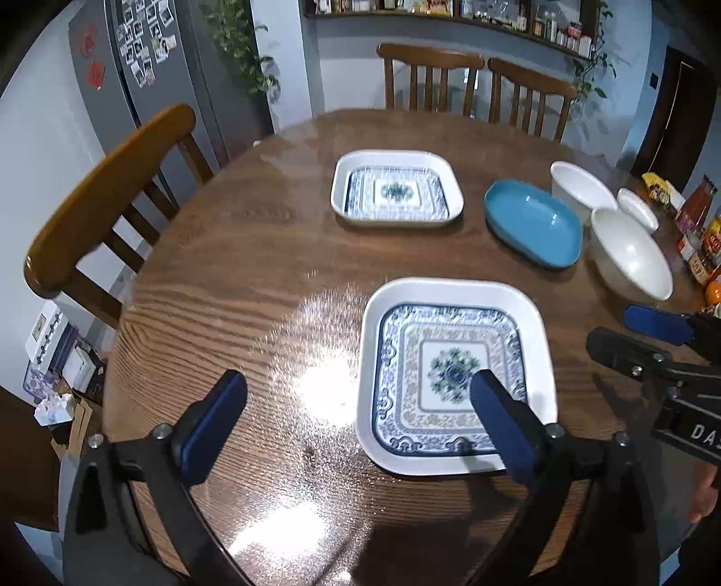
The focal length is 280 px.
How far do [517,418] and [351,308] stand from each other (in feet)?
0.575

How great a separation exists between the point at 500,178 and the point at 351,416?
0.379 meters

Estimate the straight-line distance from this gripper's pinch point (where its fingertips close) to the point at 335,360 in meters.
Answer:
0.082

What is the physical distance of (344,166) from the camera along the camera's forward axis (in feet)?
1.112

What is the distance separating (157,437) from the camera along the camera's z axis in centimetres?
6.0

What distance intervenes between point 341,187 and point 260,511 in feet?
1.101

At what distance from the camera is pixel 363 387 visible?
18.0cm

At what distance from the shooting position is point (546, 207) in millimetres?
293

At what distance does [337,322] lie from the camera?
227 mm

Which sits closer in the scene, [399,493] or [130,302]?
[399,493]

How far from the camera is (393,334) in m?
0.214

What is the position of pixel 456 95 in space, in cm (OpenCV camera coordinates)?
(45.7, -96.2, 102.6)

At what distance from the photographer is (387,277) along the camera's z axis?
252mm

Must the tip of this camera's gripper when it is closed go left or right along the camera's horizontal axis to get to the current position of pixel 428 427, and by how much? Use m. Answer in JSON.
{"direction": "right", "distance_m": 0.045}

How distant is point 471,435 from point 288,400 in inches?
5.31

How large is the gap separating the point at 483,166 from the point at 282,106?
1209 millimetres

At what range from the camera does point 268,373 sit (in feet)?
0.665

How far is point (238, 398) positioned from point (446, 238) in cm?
25.1

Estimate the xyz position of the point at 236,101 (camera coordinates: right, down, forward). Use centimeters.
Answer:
(-56.1, -86.3, 91.9)

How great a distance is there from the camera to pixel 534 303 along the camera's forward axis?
0.229m

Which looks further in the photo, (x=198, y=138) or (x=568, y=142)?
(x=568, y=142)

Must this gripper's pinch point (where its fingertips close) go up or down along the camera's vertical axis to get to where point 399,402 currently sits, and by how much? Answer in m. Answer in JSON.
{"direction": "down", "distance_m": 0.040}

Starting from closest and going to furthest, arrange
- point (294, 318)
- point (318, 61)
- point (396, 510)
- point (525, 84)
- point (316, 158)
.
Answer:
point (396, 510), point (294, 318), point (316, 158), point (525, 84), point (318, 61)

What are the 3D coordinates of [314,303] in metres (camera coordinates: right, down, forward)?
(-0.041, 0.008, 0.239)

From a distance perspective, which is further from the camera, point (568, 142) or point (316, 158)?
point (568, 142)

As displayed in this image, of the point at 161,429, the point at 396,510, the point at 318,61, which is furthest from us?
the point at 318,61

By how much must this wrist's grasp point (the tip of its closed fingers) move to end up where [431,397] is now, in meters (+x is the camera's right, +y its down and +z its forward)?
(0.049, 0.039, 0.052)
